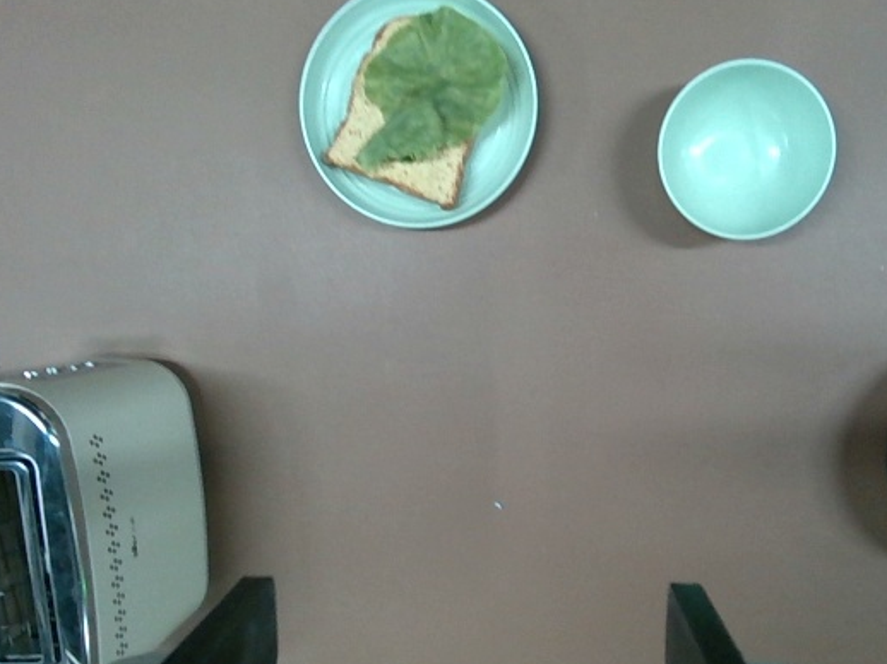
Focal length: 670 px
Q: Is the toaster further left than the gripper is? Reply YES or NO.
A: YES
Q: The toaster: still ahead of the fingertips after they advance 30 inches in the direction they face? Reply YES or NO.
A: NO
